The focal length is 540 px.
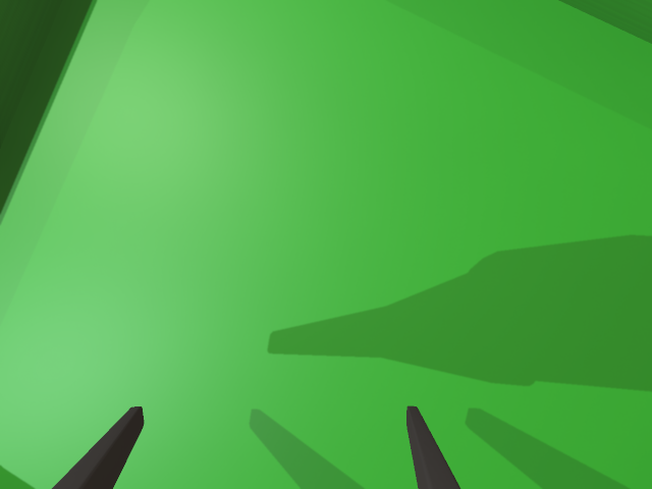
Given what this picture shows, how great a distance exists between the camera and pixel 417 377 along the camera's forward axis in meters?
0.19

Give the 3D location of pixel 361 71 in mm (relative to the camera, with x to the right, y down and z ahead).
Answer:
(12, -59, 185)

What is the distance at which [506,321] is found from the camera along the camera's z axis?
0.599ft

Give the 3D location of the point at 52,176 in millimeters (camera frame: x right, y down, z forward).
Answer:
(-105, -26, 206)

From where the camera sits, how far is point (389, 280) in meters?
0.19

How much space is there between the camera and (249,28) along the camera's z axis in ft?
0.62

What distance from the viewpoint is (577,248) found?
17.7cm

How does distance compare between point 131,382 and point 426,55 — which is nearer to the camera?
point 426,55

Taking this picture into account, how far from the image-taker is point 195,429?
0.670 ft

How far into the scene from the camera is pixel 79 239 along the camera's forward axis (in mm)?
206

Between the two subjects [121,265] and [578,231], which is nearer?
[578,231]

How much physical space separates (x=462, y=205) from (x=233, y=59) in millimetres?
95

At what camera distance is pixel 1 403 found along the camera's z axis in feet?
0.71

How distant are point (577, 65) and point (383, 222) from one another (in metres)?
0.08

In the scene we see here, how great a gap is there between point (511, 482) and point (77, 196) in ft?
0.62

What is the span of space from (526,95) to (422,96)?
0.03 m
